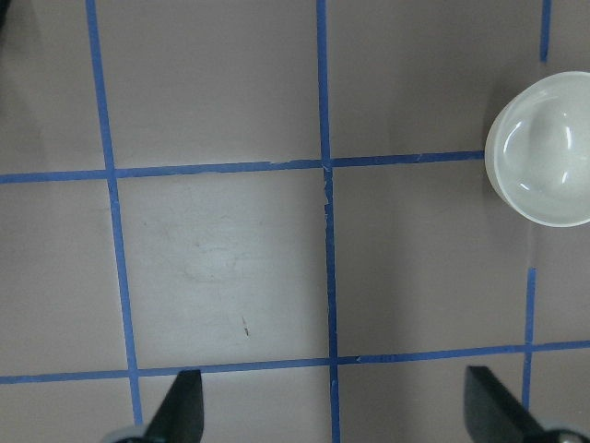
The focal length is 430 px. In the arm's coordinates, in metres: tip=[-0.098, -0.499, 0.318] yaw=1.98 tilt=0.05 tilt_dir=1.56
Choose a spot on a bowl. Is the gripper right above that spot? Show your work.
Bowl: at (537, 143)
Going straight down, the gripper lands at: (297, 235)
Error right in the image ≈ 0.275 m
Error up in the image ≈ 0.098 m
Image right, in the arm's axes = (cos(yaw), sin(yaw)) = (cos(1.98), sin(1.98)) = (-0.398, 0.917)
Image up, in the arm's axes = (-sin(yaw), cos(yaw)) = (-0.917, -0.398)
Move = error right * image right + error up * image up = 0.275 * (-0.398, 0.917) + 0.098 * (-0.917, -0.398) = (-0.199, 0.213) m
Target = tip + move = (-0.098, -0.499) + (-0.199, 0.213) = (-0.297, -0.286) m
Distance to move = sqrt((-0.199)^2 + 0.213^2) = 0.291 m
Lined up (within 0.02 m)? 0.291 >= 0.02, so no
